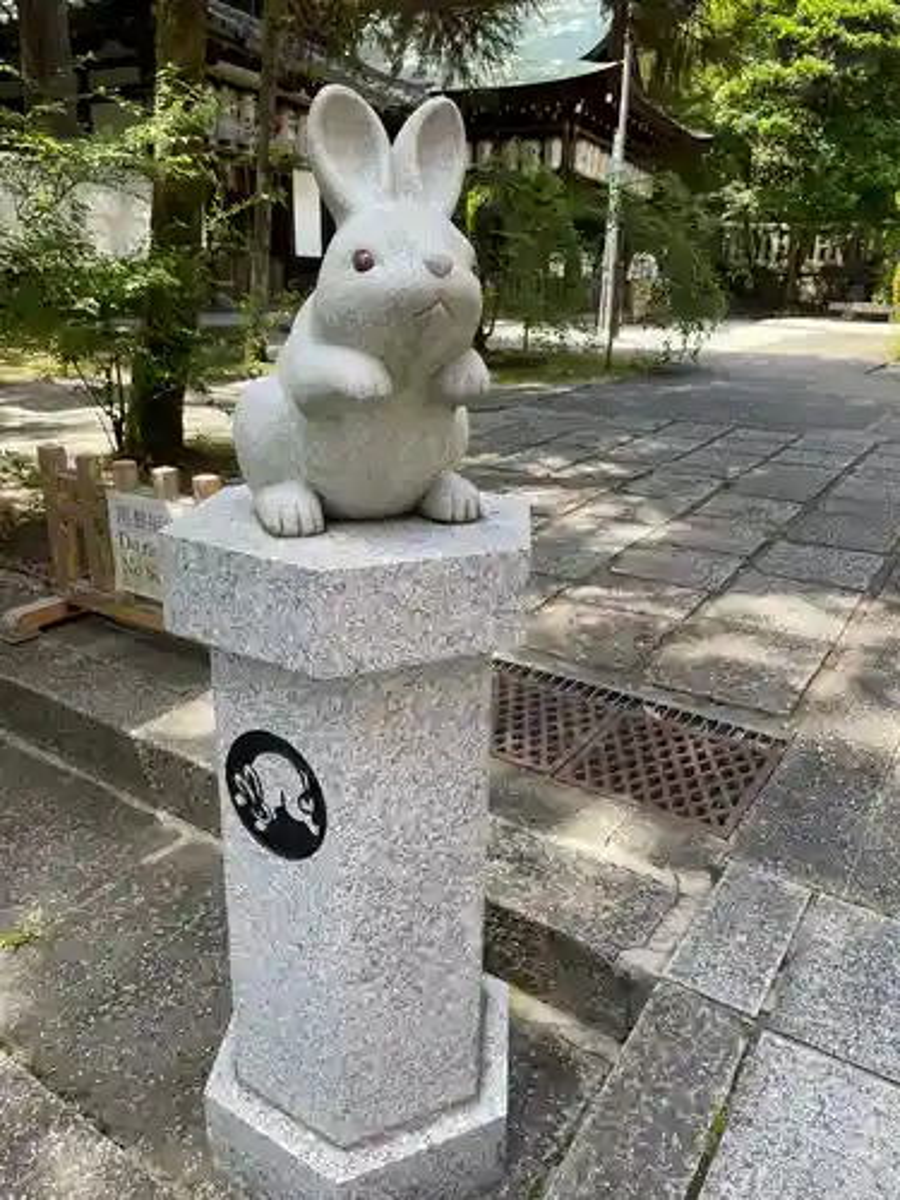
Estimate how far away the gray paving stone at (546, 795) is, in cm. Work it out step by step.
Opposite edges: (493, 770), (589, 807)
Actual size ≈ 29.6 cm
Apparent size = sqrt((589 - 493)^2 + (807 - 770)^2) = 103 px
Focal length ≈ 920 px
Distance from the camera = focal length * actual size / apparent size = 920 * 29.6 / 103 = 264.4 cm
